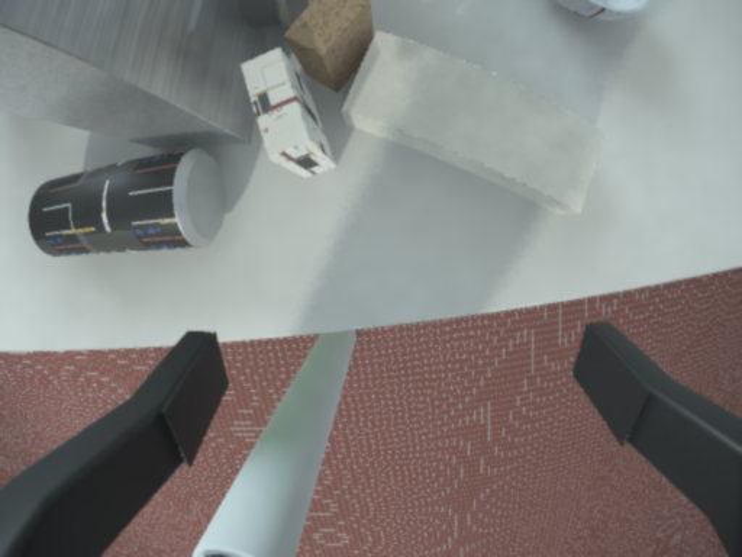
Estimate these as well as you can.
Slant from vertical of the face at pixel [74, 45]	0°
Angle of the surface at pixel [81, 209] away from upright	89°
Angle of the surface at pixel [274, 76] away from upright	90°
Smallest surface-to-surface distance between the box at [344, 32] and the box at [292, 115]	0.9 cm
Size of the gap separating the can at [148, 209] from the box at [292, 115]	4.2 cm
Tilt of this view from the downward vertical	9°
